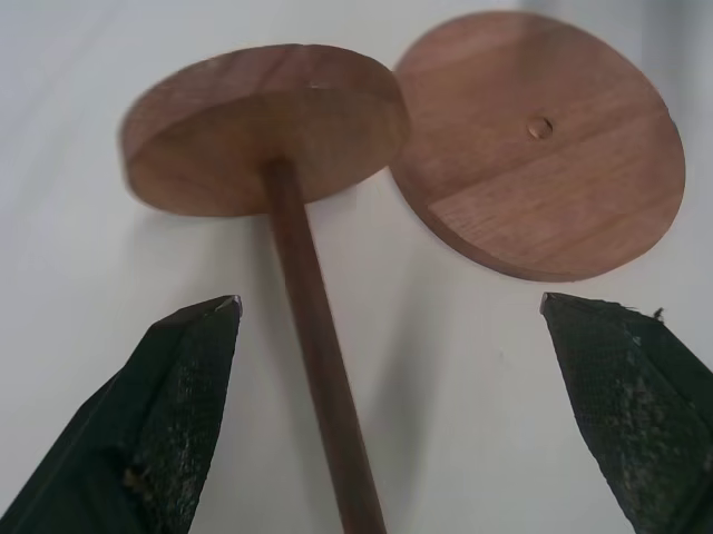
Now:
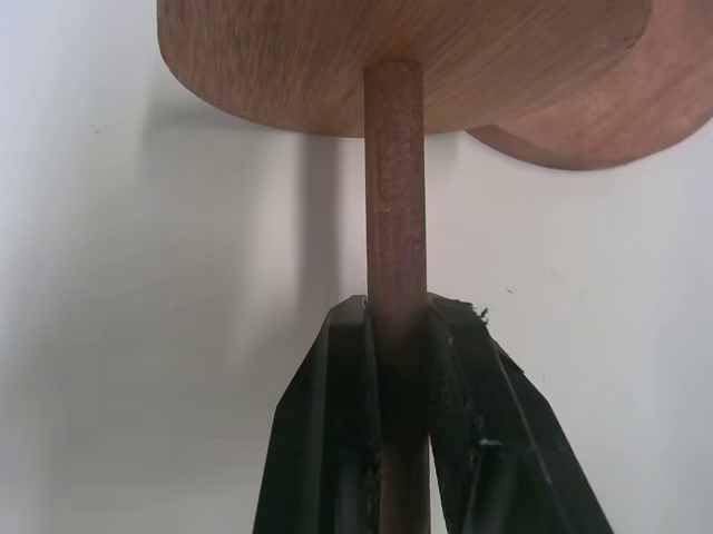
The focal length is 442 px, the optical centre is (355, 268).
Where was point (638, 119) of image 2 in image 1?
[577, 246]
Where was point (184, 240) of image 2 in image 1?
[216, 282]
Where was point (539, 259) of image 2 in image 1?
[487, 344]
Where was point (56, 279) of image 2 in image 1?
[124, 293]
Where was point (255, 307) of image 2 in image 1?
[254, 339]
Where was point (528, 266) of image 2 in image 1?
[477, 347]
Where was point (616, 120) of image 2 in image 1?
[558, 244]
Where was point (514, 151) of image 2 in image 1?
[473, 257]
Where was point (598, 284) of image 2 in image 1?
[539, 373]
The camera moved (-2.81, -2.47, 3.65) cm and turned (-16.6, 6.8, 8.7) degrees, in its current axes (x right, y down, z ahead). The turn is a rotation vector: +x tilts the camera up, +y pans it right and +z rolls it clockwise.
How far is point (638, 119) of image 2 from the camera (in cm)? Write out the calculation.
Match in image 1: (577, 246)
Lens distortion: small
With the camera's turn undone = (577, 246) rotated by (16.6, -6.8, -8.7) degrees = (511, 86)
Shift in x = 511 − 638 = -127 px
Pixels from centre = 511 − 355 = 156 px
Depth = (focal length × move right − pixels from centre × move ahead) / shift = (442 × (-2.81) − 156 × 3.65) / (-127) = (-1242.02 − 569.4) / (-127) = -1811.42 / (-127) = 14.3 cm
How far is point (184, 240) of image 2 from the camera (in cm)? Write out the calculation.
Match in image 1: (216, 282)
Lens distortion: small
With the camera's turn undone = (216, 282) rotated by (16.6, -6.8, -8.7) degrees = (145, 176)
Shift in y = 176 − 240 = -64 px
Pixels from centre = 176 − 268 = -92 px
Depth = (focal length × move down − pixels from centre × move ahead) / shift = (442 × (-2.47) − (-92) × 3.65) / (-64) = (-1091.74 − (-335.8)) / (-64) = -755.94 / (-64) = 11.8 cm
